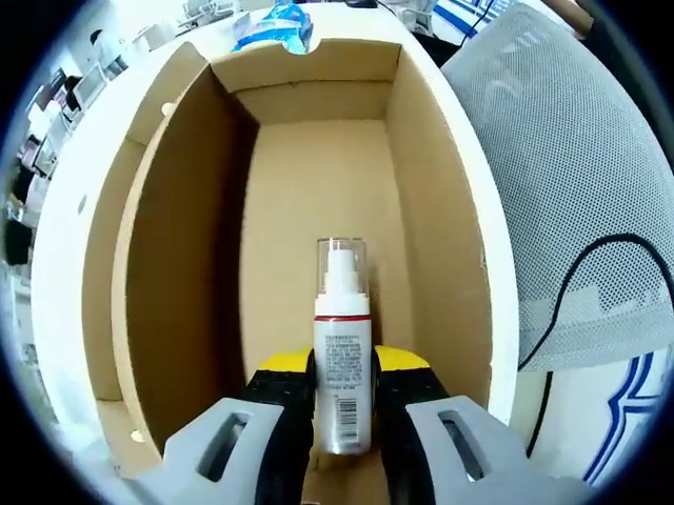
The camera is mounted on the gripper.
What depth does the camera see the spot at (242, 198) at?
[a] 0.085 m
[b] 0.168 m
b
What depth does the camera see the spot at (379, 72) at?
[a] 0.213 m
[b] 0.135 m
b
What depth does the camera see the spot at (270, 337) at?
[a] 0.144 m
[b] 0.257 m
a
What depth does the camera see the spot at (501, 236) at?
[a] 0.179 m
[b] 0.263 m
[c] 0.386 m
a
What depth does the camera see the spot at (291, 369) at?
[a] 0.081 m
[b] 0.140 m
a
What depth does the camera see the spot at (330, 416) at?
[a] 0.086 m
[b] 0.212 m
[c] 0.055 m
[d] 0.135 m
a
